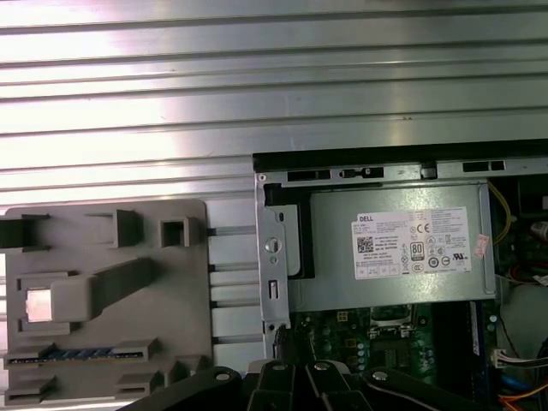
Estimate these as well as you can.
Are the camera and point [175, 121] separated by more than 20 in? Write 1 for yes and 0 for no.
=> 0
I want to know how far point [513, 100] is from the camera. In inches, please.
=> about 15 in
In three-dimensional space, how far apart are point [513, 100] and point [62, 111]? In inches, please.
=> about 20 in
Guess how far point [62, 111] is from the lens. In inches, please.
=> about 15 in
Range to point [96, 56]? In inches, please.
=> about 15 in
